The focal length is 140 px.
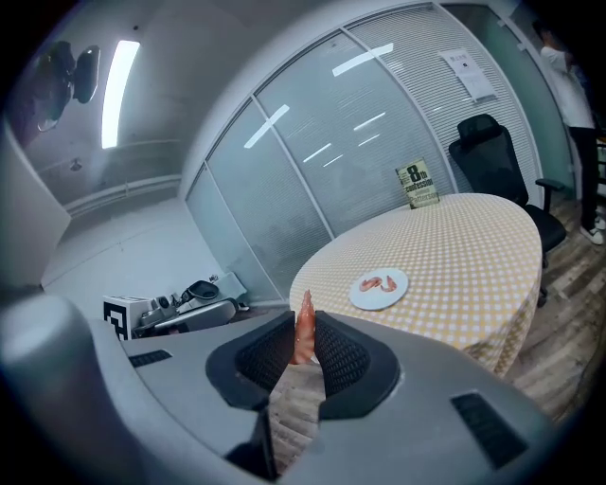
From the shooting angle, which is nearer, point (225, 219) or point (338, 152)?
point (338, 152)

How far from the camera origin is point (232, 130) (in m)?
1.285

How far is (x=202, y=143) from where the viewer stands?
1.517 meters

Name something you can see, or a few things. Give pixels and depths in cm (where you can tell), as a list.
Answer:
- plate (379, 302): 28.7 cm
- table (463, 250)

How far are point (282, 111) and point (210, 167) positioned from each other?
4.026 feet

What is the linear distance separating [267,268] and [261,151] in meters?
1.378

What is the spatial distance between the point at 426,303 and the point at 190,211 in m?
3.089

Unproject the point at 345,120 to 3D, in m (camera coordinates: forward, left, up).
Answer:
(0.890, -0.317, 0.931)

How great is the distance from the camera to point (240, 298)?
8.036 ft

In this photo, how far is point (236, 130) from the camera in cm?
126.9

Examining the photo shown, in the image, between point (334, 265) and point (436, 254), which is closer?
point (436, 254)

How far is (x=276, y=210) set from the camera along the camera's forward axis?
143.9cm

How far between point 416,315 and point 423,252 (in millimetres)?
228

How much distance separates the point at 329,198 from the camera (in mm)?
1183

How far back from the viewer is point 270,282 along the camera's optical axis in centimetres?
192.6

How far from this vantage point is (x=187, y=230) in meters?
2.147

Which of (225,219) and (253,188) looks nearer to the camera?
(253,188)

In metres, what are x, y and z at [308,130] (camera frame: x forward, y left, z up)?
(1.026, -0.036, 0.934)
